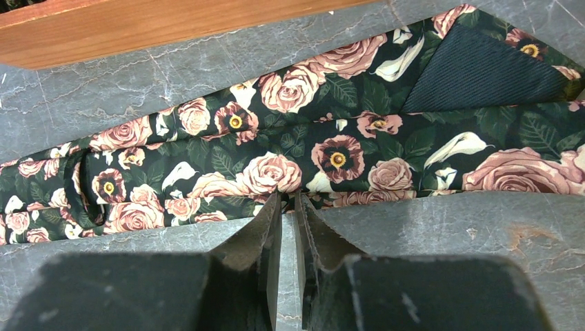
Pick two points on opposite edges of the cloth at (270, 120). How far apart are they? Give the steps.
True span ~ 25.3 cm
Opposite edges: (81, 137), (576, 95)
Span in the image = sqrt((576 - 81)**2 + (137 - 95)**2) = 497 px
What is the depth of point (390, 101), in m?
0.132
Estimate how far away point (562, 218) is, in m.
0.123
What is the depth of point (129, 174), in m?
0.166
